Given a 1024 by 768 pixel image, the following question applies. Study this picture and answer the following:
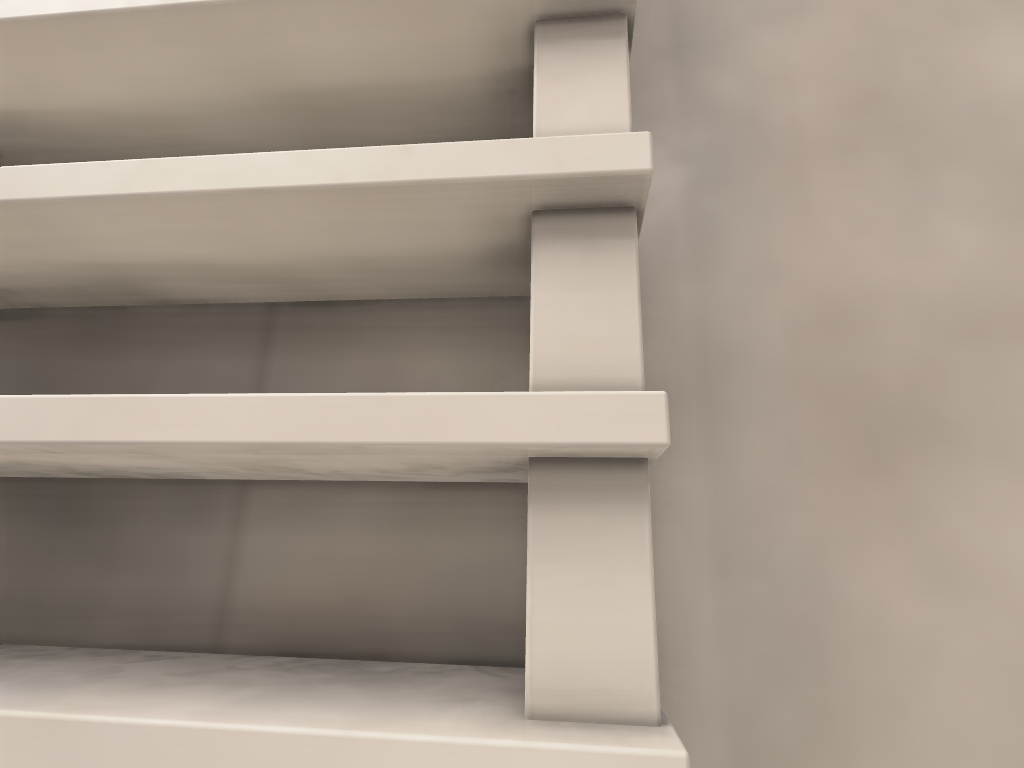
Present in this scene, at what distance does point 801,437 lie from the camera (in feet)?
1.10

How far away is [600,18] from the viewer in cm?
29.8

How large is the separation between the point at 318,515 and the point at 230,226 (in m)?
0.18

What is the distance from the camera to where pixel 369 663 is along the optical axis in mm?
297

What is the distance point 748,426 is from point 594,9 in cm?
25.2

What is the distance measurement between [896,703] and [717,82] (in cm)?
41.8

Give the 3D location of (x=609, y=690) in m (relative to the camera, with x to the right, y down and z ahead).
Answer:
(0.036, 0.114, 0.205)

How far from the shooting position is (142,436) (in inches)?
8.92

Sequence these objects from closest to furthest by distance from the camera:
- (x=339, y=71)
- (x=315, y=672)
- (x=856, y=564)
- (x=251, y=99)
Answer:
1. (x=315, y=672)
2. (x=856, y=564)
3. (x=339, y=71)
4. (x=251, y=99)

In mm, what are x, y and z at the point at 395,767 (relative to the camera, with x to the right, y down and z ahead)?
(-39, 127, 183)

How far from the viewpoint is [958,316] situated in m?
0.35

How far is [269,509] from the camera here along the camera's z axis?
35.6 cm

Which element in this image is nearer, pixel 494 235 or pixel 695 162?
pixel 494 235

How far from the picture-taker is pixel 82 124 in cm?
38.6

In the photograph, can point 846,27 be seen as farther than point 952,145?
Yes

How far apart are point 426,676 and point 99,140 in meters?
0.43

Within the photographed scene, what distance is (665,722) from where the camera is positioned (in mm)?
205

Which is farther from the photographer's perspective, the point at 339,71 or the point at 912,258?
the point at 912,258

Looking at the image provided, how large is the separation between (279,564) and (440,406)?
20.3cm

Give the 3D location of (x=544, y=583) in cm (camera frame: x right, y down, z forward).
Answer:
(1.3, 7.9, 21.8)

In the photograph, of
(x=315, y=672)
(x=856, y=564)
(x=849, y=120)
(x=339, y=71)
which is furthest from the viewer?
(x=849, y=120)

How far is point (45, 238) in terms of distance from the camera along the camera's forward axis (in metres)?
0.30

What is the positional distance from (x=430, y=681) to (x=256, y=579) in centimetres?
14.9
